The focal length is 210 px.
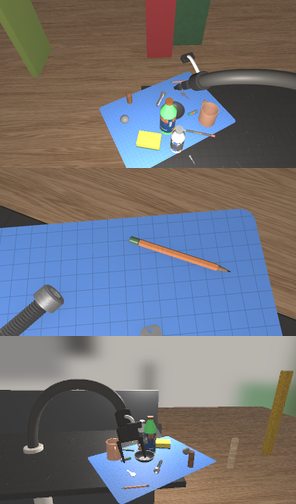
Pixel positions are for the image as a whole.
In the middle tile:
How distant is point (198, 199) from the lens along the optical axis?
1190 mm

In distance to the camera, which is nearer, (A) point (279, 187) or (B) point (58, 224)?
(B) point (58, 224)

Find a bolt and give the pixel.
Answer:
[20, 322]

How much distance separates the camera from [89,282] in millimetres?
217

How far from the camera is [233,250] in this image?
0.22 meters

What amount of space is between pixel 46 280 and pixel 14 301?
0.04 m

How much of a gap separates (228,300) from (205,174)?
46.23 inches

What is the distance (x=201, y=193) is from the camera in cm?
120.0

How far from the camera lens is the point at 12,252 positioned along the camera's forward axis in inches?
9.05

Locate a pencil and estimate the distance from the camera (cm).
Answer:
[177, 254], 21.5 cm

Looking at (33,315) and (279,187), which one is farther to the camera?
(279,187)

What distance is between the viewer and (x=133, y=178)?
1.25m

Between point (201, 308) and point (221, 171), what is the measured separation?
121.9 centimetres

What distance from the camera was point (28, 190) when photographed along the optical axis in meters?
1.25

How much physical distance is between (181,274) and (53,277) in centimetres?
13.0

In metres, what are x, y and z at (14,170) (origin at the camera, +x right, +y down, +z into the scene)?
(-0.788, -0.478, 1.291)

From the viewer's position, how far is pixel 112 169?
126.9 centimetres

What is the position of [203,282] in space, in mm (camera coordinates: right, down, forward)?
(56, 31, 212)
